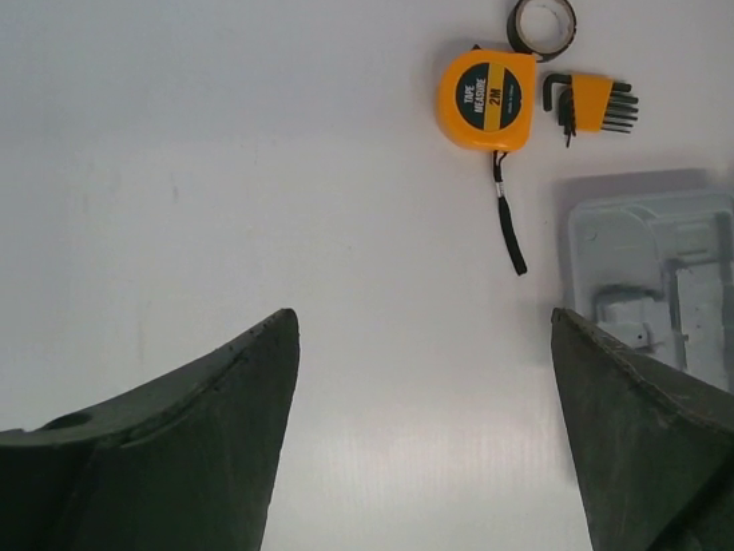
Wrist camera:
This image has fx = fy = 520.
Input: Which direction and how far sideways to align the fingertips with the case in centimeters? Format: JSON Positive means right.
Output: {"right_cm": 19.0}
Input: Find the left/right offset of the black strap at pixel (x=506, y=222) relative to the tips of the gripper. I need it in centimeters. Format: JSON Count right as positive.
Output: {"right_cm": 5.0}
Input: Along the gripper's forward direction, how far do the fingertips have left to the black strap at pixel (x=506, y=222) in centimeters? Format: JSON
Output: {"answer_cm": 14.8}
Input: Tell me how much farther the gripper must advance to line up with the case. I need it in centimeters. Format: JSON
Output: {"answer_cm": 12.0}
